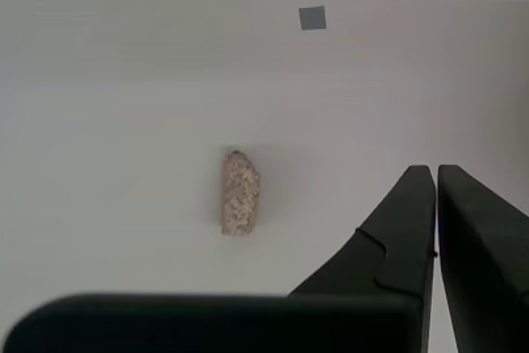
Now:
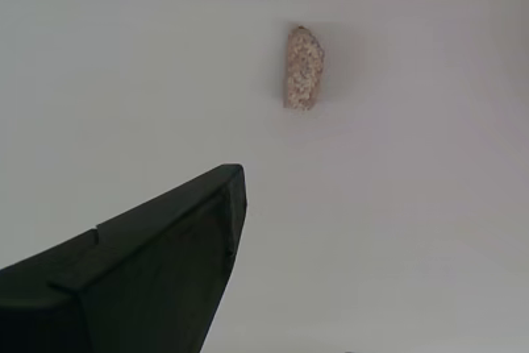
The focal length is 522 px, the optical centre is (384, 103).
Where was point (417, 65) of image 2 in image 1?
[353, 177]
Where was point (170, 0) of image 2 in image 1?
[102, 138]
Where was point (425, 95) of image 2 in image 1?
[363, 206]
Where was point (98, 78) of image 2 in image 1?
[26, 225]
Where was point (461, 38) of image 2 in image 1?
[392, 147]
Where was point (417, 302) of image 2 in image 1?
out of view
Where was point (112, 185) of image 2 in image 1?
hidden
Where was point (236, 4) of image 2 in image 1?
[169, 135]
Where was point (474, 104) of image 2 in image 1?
hidden
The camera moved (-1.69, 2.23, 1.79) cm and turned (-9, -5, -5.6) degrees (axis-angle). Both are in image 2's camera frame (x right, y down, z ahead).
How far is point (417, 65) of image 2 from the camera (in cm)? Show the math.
In image 1: (353, 177)
Lens distortion: small
Corrected for the turn = (353, 177) rotated by (9, 5, 5.6) degrees = (396, 93)
Parallax in y = 93 - 65 = 28 px
Pixels from centre = 93 - 103 = -10 px
Depth = (focal length · move down - pixels from centre · move ahead) / parallax = (522 · 2.23 - (-10) · 1.79) / 28 = (1164.06 - (-17.9)) / 28 = 1181.96 / 28 = 42.2 cm
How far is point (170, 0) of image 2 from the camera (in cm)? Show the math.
In image 1: (102, 138)
Lens distortion: small
Corrected for the turn = (102, 138) rotated by (9, 5, 5.6) degrees = (159, 32)
Parallax in y = 32 - 0 = 32 px
Pixels from centre = 32 - 103 = -71 px
Depth = (focal length · move down - pixels from centre · move ahead) / parallax = (522 · 2.23 - (-71) · 1.79) / 32 = (1164.06 - (-127.09)) / 32 = 1291.15 / 32 = 40.3 cm
